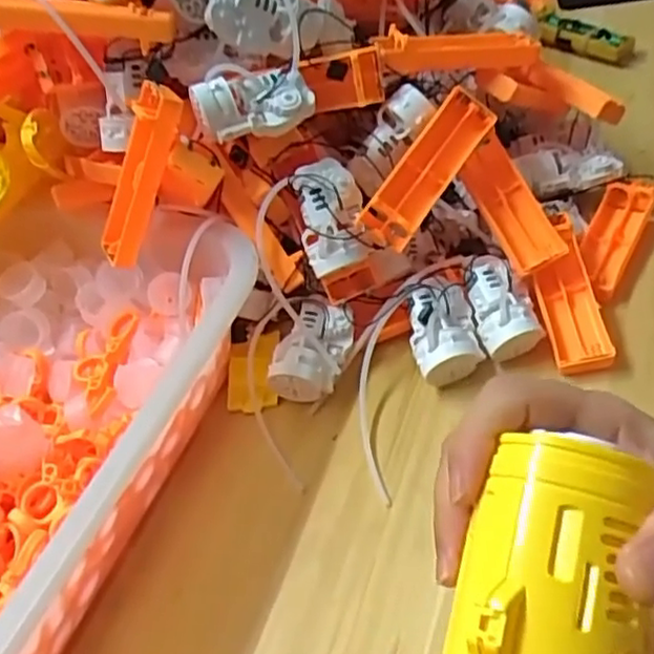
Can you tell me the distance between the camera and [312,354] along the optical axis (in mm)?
426

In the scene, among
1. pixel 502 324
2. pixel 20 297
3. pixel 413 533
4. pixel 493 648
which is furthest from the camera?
pixel 20 297

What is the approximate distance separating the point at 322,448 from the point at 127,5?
0.940ft

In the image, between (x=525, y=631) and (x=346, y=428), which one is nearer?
(x=525, y=631)

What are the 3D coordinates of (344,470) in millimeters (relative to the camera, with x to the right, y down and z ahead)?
(10, 83, 409)

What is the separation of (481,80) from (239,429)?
0.286m

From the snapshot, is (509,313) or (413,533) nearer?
(413,533)

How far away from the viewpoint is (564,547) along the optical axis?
0.208m

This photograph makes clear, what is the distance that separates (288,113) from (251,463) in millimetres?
210

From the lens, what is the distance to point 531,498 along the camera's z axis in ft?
0.702

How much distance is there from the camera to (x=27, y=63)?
0.432 meters

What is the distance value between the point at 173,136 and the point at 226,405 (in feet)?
0.554

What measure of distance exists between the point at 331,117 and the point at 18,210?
0.237m

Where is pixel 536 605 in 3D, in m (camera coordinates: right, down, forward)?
(0.060, 0.080, 0.204)

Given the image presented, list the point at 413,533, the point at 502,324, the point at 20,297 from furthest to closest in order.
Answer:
the point at 20,297 → the point at 502,324 → the point at 413,533

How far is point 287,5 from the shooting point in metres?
0.435

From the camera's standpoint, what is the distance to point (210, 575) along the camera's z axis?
1.261 ft

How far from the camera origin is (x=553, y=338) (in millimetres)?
434

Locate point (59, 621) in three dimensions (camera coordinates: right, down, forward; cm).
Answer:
(-12.8, 14.1, 33.9)

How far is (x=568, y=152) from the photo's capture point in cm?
51.8

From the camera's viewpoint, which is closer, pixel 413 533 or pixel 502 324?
pixel 413 533

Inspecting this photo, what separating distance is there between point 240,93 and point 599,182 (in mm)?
262

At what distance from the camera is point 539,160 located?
1.687 ft
